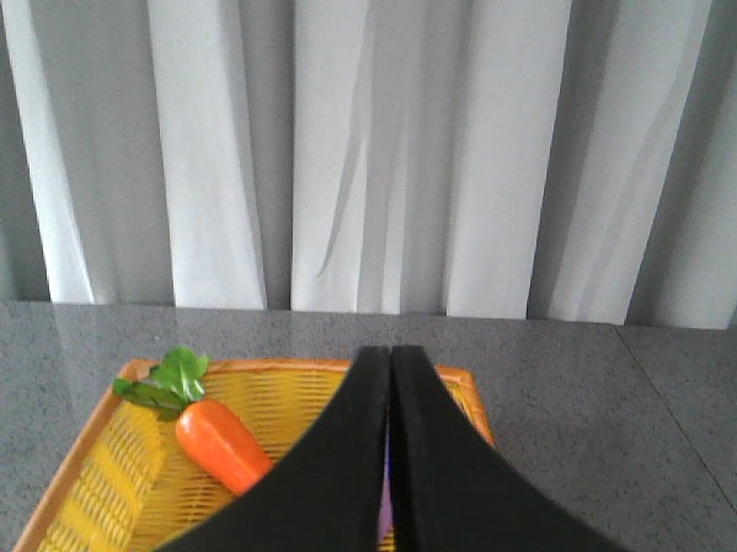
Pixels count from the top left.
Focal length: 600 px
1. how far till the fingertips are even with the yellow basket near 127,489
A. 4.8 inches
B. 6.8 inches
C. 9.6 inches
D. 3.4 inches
C.
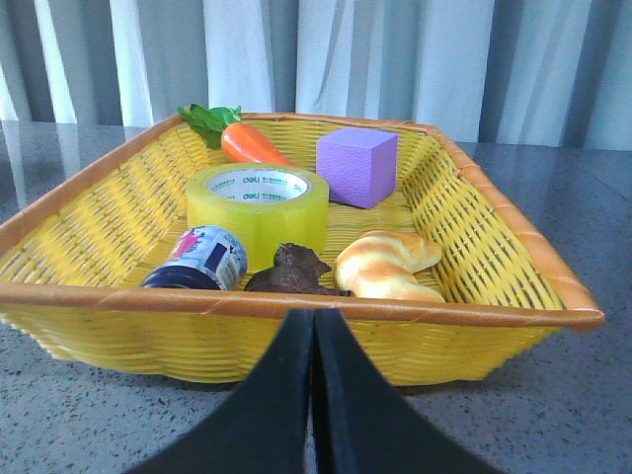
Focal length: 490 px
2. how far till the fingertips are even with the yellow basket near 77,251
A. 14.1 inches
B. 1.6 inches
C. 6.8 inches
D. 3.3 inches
C.
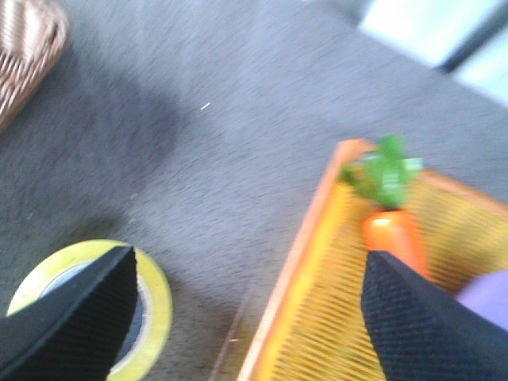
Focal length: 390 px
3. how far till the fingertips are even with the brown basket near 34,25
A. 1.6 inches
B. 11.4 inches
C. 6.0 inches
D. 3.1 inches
B.
